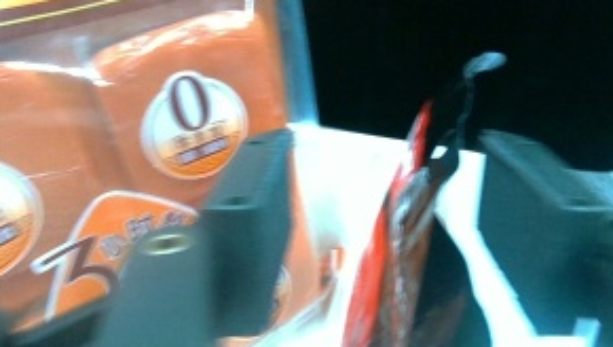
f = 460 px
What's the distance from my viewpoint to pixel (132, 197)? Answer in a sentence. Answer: I'd estimate 15.6 centimetres.
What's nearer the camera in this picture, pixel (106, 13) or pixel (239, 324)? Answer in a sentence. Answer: I'd say pixel (239, 324).
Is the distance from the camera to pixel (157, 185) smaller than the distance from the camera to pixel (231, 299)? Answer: no
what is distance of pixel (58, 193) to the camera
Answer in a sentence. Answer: Pixel (58, 193) sits about 14.3 centimetres away.
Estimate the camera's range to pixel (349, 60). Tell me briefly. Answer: About 77.3 centimetres.
